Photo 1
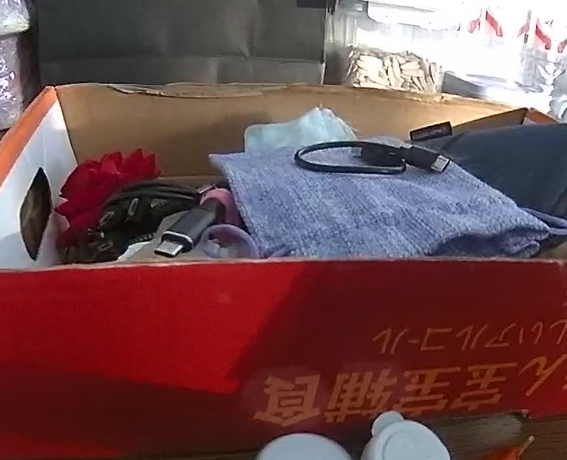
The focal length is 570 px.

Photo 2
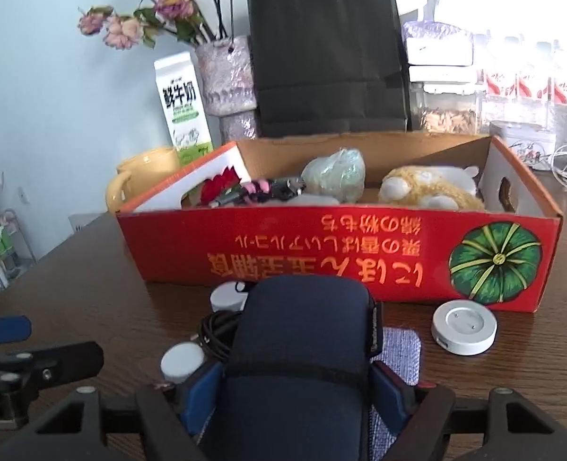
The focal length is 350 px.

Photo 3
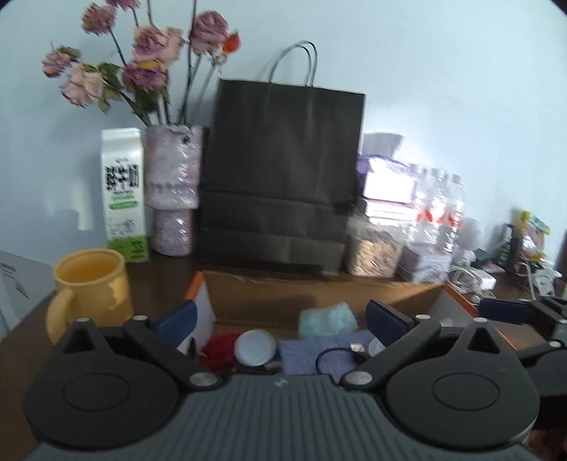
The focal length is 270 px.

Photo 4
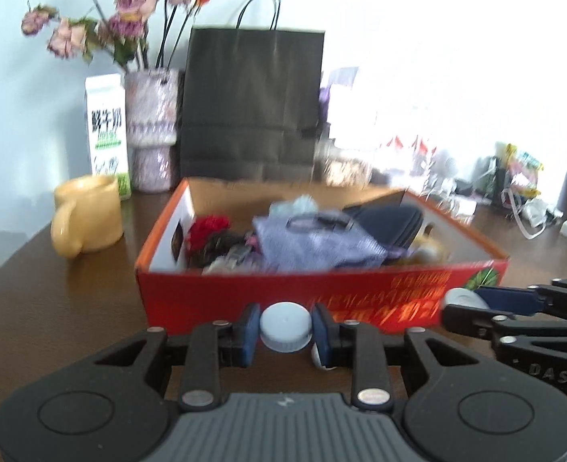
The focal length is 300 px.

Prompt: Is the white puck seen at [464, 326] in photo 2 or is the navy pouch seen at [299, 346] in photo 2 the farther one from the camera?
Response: white puck

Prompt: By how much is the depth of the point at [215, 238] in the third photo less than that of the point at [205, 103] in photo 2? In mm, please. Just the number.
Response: 175

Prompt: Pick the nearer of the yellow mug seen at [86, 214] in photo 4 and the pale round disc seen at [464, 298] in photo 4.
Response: pale round disc

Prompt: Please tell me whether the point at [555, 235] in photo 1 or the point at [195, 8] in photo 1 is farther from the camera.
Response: point at [195, 8] in photo 1

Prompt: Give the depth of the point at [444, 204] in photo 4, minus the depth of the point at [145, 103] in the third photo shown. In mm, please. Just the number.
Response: 225

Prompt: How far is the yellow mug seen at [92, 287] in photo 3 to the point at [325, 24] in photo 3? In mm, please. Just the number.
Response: 620

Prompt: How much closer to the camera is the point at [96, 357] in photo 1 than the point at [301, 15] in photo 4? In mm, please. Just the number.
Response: 402

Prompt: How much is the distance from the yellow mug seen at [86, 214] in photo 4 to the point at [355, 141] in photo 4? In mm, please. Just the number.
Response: 459

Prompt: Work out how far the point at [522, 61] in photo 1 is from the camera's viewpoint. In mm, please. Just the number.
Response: 610

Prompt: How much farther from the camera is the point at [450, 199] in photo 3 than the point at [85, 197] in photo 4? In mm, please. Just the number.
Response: 225

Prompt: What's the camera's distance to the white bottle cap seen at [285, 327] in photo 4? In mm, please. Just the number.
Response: 125

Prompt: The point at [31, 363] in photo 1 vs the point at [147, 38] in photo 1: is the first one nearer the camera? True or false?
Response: True.

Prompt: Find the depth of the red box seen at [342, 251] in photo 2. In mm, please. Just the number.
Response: 219

